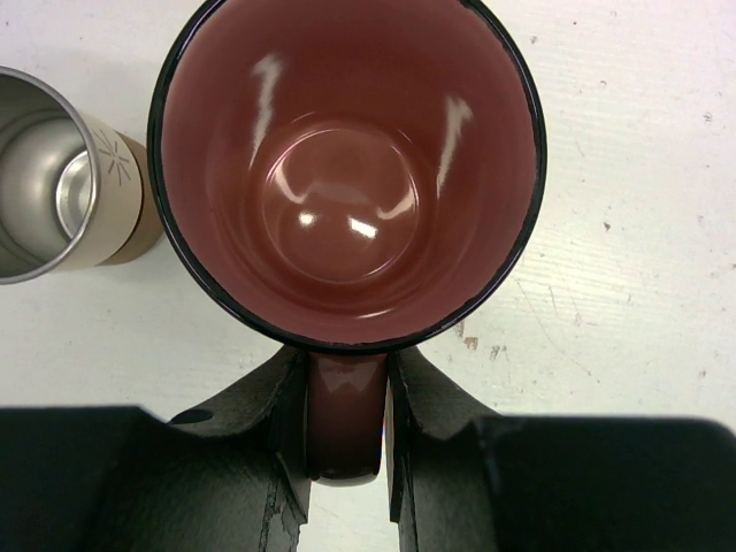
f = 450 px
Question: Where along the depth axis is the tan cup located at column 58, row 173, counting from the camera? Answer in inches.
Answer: 9.2

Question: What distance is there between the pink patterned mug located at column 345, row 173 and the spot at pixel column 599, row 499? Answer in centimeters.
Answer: 11.4

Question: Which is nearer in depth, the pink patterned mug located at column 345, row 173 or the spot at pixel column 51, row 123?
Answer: pink patterned mug located at column 345, row 173

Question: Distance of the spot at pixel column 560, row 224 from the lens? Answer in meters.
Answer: 0.244

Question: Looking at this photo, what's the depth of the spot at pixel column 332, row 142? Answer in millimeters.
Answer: 130

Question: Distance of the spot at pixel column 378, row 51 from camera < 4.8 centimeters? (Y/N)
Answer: N

